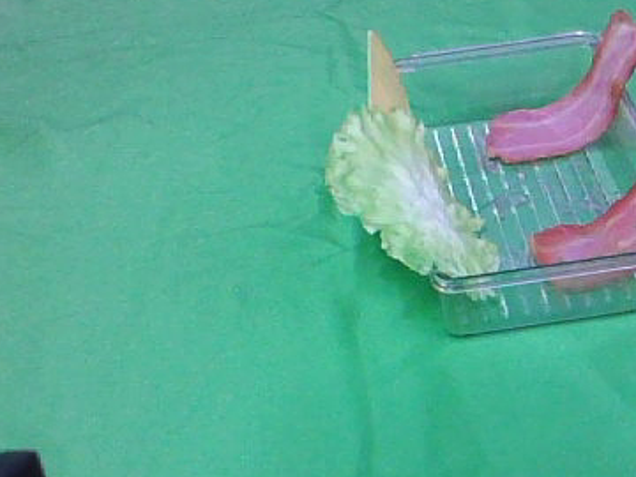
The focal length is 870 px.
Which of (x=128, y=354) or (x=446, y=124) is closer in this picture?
(x=128, y=354)

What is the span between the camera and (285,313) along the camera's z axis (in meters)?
0.472

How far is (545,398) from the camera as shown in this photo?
41.3cm

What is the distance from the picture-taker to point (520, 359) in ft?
1.416

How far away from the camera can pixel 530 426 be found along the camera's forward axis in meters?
0.404

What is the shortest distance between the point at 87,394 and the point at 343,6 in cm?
37.1

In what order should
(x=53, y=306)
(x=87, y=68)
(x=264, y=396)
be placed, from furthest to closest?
(x=87, y=68) > (x=53, y=306) > (x=264, y=396)

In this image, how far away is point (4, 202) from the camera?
563 mm

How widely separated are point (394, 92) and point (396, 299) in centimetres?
11.8

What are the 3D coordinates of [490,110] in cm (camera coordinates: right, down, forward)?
(11.2, -8.4, 56.6)

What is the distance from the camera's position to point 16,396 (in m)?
0.457

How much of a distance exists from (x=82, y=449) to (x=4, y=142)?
10.24 inches

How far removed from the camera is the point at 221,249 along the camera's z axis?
51.1 centimetres

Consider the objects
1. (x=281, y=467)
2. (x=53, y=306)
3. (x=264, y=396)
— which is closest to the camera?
(x=281, y=467)

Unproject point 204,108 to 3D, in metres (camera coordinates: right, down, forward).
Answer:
(-0.077, -0.088, 0.609)

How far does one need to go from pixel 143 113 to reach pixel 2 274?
0.154 metres

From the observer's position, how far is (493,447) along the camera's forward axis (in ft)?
1.310

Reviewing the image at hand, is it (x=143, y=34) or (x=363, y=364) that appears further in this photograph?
(x=143, y=34)

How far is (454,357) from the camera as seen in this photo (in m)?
0.438

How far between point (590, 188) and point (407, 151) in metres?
0.125

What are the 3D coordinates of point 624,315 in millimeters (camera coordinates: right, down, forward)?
(160, 40, 442)

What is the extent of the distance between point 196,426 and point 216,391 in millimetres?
22

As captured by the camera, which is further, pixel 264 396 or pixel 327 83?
pixel 327 83
